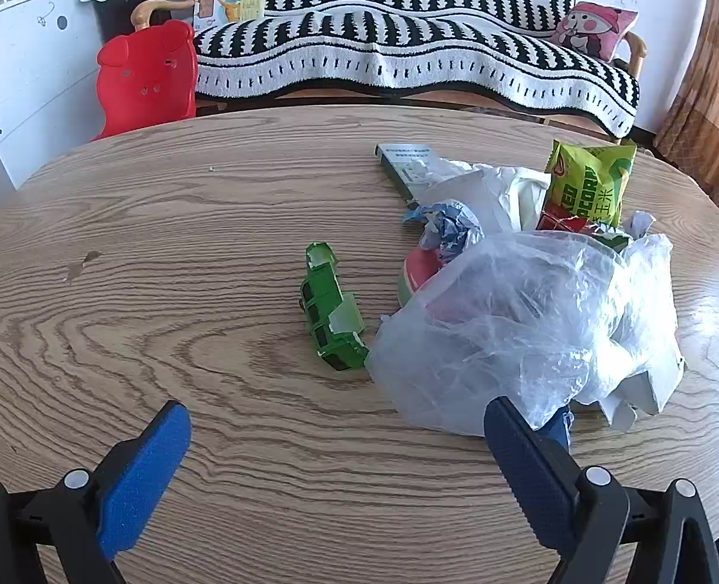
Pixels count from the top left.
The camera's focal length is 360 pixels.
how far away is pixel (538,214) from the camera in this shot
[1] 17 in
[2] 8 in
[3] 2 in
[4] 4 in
2
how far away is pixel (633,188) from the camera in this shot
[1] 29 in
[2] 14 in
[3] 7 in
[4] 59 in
2
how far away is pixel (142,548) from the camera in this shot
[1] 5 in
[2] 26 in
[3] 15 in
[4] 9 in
1
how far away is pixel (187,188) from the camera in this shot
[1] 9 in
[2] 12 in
2
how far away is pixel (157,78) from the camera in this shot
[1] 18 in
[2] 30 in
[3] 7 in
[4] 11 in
2
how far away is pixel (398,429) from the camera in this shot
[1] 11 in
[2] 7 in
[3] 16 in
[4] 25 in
2
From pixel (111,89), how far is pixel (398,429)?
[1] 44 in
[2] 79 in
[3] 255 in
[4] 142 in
1
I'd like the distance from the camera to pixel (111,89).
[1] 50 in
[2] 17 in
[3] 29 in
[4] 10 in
3
